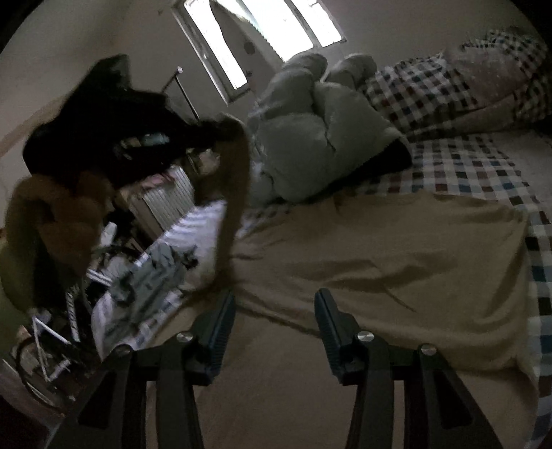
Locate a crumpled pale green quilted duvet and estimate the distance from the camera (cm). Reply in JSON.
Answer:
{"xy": [316, 139], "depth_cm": 40.9}

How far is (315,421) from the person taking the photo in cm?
13.1

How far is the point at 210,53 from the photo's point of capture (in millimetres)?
1233

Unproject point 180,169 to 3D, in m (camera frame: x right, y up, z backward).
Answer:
(-0.651, 0.379, -1.394)

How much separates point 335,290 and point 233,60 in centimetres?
162.7

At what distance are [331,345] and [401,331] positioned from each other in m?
0.143

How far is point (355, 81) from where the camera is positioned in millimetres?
576

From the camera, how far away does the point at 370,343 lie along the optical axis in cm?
6.8

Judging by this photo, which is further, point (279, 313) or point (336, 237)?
point (336, 237)

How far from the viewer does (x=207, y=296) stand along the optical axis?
372 mm

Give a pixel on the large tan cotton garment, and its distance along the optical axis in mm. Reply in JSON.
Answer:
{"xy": [387, 246], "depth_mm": 281}

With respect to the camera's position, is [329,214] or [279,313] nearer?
[279,313]

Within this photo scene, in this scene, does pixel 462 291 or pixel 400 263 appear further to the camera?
pixel 400 263

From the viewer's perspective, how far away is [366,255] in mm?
285

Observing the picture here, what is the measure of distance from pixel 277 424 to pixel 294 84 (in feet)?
2.051

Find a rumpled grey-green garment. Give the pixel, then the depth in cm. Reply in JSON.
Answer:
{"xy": [154, 275], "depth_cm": 48.3}

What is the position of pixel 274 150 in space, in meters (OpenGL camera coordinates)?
(-0.004, 0.164, -0.478)

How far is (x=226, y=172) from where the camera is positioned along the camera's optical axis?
0.618ft

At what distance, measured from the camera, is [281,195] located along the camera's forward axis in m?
0.530

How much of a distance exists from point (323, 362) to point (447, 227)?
0.244m
